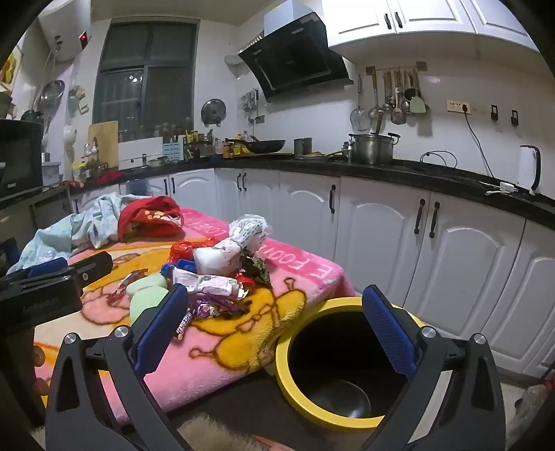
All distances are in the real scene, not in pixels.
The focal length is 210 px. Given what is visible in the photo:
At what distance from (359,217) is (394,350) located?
82.4 cm

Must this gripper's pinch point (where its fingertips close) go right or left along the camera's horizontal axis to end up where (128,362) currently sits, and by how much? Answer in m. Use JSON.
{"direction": "left", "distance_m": 0.051}

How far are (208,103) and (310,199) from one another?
1820mm

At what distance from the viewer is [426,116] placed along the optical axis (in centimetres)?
87.4

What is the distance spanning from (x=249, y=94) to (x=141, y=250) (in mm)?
2159

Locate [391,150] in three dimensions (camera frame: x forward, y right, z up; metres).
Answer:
(0.968, 0.618, 0.413)

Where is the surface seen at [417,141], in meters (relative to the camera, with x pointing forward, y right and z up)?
(0.970, 0.831, 0.507)

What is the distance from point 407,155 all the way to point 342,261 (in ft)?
2.498

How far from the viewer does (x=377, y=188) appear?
73.9cm

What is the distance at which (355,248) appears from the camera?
34.69 inches

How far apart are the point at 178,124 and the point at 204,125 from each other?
29.0cm

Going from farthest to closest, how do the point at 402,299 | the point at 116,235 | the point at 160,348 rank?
the point at 402,299 > the point at 116,235 > the point at 160,348

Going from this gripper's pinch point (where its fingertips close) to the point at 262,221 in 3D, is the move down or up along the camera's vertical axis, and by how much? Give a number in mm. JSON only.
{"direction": "up", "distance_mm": 48}

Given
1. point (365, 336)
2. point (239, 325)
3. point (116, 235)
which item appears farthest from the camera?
point (116, 235)

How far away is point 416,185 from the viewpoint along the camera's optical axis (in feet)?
1.987

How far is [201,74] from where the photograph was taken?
185.7 centimetres

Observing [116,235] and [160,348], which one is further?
[116,235]

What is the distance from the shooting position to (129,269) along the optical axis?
0.395 m

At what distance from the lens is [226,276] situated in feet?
1.146

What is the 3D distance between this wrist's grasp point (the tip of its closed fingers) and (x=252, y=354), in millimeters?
176

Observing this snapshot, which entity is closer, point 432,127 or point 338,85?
point 432,127

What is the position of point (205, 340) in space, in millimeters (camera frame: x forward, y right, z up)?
(241, -93, -149)

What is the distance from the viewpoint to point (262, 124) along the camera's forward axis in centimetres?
198.9

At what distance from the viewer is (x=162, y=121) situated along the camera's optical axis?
182.7cm

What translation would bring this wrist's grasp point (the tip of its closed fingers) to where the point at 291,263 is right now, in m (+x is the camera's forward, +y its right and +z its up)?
(0.314, 0.032, -0.040)

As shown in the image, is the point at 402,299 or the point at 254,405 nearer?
the point at 254,405

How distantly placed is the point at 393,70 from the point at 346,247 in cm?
115.5
